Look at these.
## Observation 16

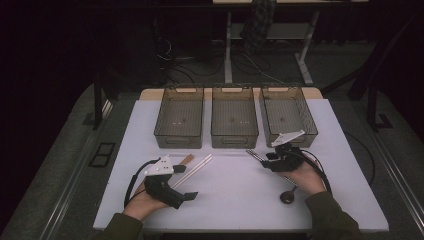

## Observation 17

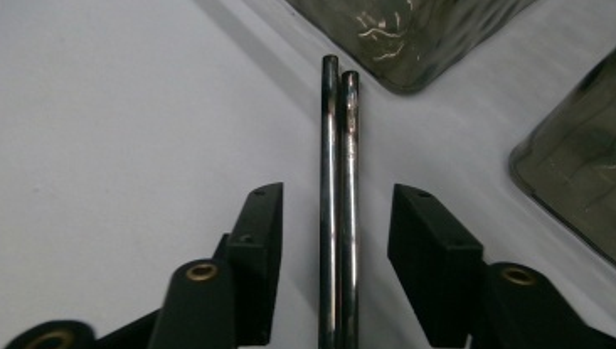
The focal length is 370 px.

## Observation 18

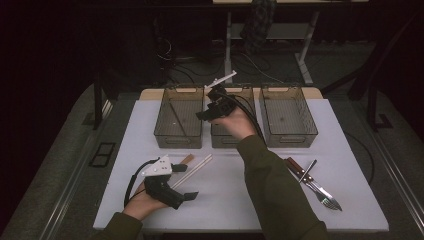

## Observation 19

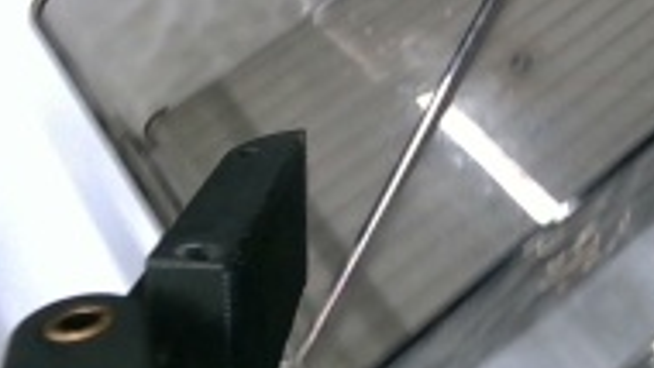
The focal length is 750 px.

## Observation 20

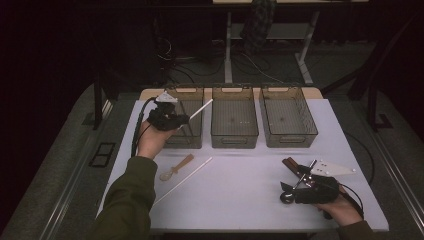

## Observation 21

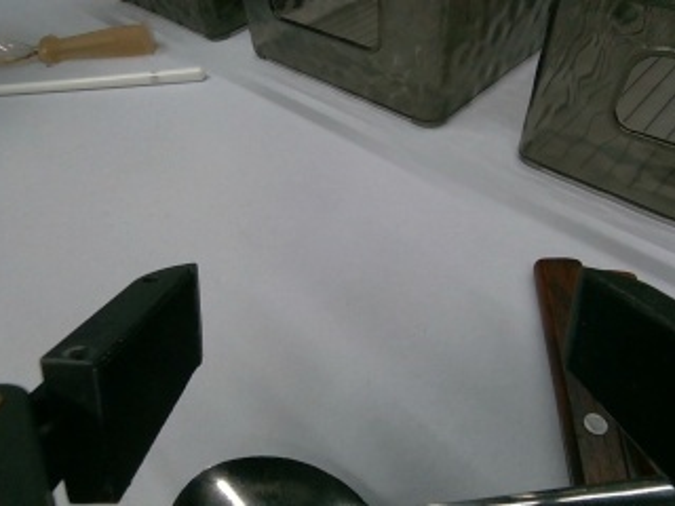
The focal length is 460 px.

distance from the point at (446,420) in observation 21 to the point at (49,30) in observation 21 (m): 0.419
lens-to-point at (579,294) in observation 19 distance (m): 0.232
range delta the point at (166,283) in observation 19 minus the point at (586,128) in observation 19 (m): -0.180
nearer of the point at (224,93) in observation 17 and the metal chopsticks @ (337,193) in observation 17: metal chopsticks @ (337,193) in observation 17
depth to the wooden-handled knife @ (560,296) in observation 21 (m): 0.152
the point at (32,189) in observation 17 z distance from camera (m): 0.130
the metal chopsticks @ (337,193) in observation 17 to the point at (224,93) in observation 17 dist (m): 0.064
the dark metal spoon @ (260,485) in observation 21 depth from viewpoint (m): 0.116
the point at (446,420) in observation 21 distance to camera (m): 0.131
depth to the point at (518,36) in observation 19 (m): 0.278
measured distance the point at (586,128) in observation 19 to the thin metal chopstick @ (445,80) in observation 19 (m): 0.055
